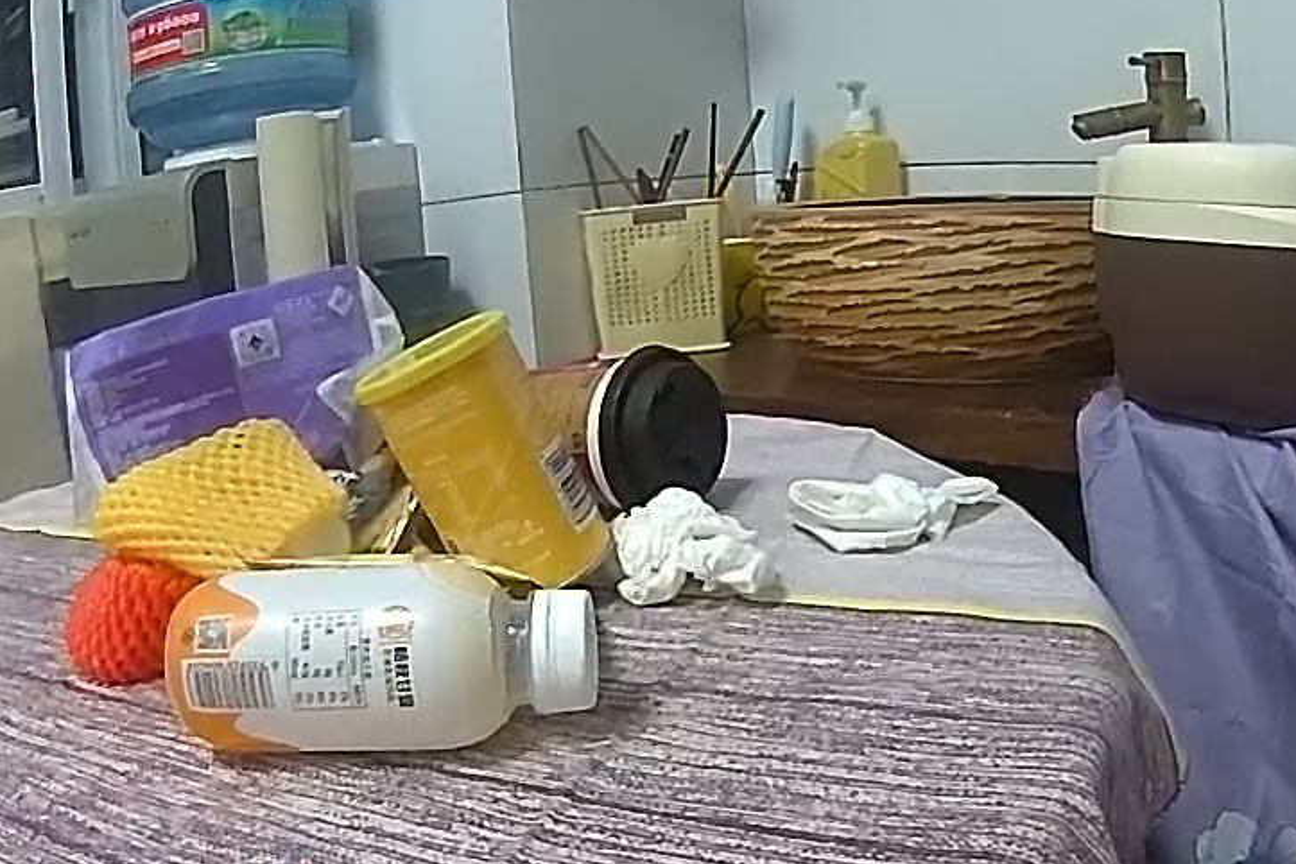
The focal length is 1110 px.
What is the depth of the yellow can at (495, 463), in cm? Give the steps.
True size ≈ 6.3 cm
Edges: (421, 502), (559, 430)
Apparent size = √((559 − 421)² + (502 − 430)²) = 156 px
Depth = focal length × true size / apparent size = 1110 × 6.3 / 156 = 44.8 cm
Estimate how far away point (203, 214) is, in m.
0.902
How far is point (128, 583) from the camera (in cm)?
39.9
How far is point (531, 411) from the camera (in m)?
0.438
